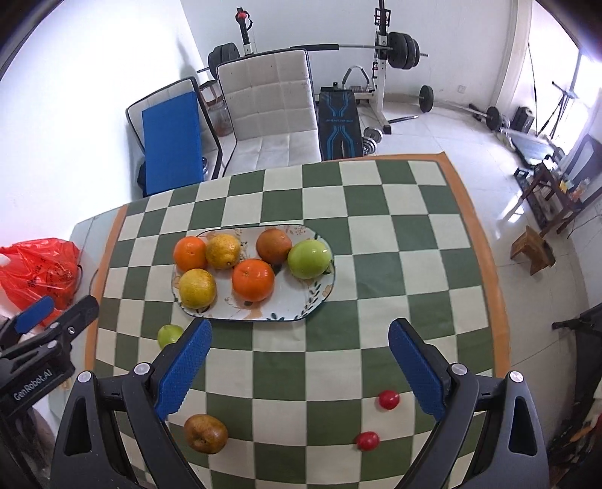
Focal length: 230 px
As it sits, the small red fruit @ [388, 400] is 2 centimetres tall.
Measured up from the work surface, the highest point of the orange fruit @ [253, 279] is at 6 centimetres.
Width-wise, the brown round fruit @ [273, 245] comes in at 5 centimetres.
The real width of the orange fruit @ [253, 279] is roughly 6 centimetres.
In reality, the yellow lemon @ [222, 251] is 5 centimetres wide.
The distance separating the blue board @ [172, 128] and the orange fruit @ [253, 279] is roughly 89 centimetres.
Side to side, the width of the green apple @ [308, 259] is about 6 centimetres.
